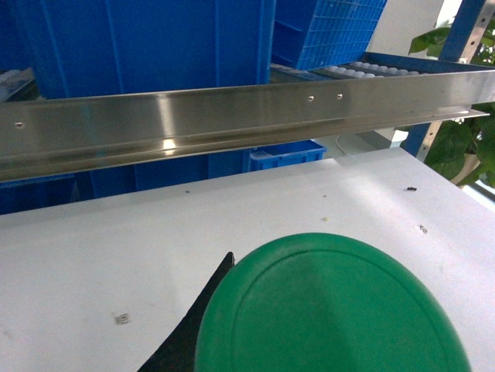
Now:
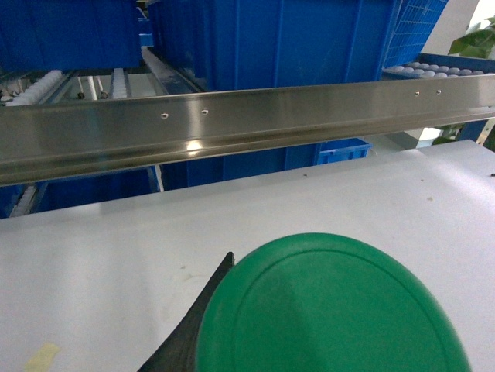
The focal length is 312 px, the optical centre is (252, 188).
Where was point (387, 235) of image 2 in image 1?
hidden
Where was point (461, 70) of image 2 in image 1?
[398, 71]
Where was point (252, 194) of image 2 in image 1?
[115, 213]
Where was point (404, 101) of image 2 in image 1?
[296, 108]
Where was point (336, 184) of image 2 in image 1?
[221, 200]
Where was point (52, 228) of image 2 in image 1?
out of view
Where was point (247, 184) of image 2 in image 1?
[114, 201]
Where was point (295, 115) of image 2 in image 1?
[148, 125]
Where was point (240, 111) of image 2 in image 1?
[70, 121]
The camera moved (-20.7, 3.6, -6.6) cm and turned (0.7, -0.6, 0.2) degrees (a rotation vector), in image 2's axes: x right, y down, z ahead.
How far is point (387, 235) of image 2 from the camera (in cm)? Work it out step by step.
Same point in image 1: hidden, so can't triangulate
Depth by eye ≈ 49.5 cm
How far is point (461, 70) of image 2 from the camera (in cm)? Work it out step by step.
Same point in image 1: (398, 71)
Lens distortion: small
With the camera's turn undone = (398, 71) rotated by (-0.7, 0.6, -0.2) degrees = (401, 74)
Shift in x = 401 − 461 = -60 px
Pixels from centre = 401 − 252 = 149 px
Depth = (focal length × move right − pixels from centre × move ahead) ÷ shift = (312 × (-20.7) − 149 × (-6.6)) ÷ (-60) = (-6458.4 − (-983.4)) ÷ (-60) = -5475 ÷ (-60) = 91.2 cm
